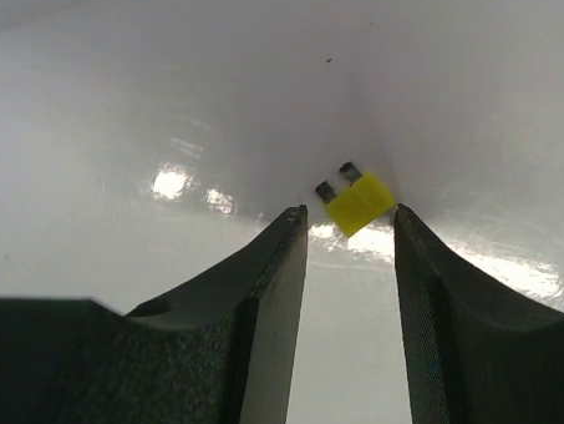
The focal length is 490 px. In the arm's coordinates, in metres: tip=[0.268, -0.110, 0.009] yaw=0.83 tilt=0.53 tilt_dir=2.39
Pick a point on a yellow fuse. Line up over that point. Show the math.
Yellow fuse: at (367, 198)
Spot straight below the gripper: (329, 209)
Offset right in the image ~ 0.011 m
Offset up in the image ~ 0.004 m
Image right, in the arm's axes = (cos(yaw), sin(yaw)) = (cos(0.83), sin(0.83)) = (0.675, 0.738)
Image up, in the arm's axes = (-sin(yaw), cos(yaw)) = (-0.738, 0.675)
Move = offset right * image right + offset up * image up = 0.011 * (0.675, 0.738) + 0.004 * (-0.738, 0.675) = (0.004, 0.011) m
New position = tip + move = (0.268, -0.110) + (0.004, 0.011) = (0.272, -0.099) m
Distance to move = sqrt(0.004**2 + 0.011**2) = 0.012 m
Lined up before the move (within 0.02 m)? 0.012 < 0.02, so yes
